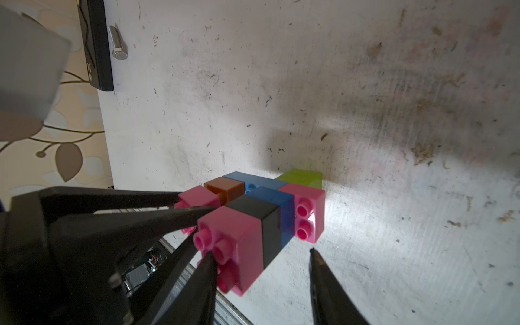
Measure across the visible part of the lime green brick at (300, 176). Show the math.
True size ≈ 3.6 cm
Endpoints: (284, 173), (321, 181)
Size in pixels = √((321 − 284)² + (181 − 173)²) = 38 px
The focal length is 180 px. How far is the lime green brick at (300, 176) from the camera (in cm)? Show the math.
Distance = focal length × true size ÷ size in pixels = 180 × 3.6 ÷ 38 = 17.1 cm
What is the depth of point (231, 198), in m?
0.156
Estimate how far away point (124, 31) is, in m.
0.335
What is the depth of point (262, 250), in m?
0.109
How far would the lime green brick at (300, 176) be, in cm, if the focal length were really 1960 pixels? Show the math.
Distance = focal length × true size ÷ size in pixels = 1960 × 3.6 ÷ 38 = 185.7 cm
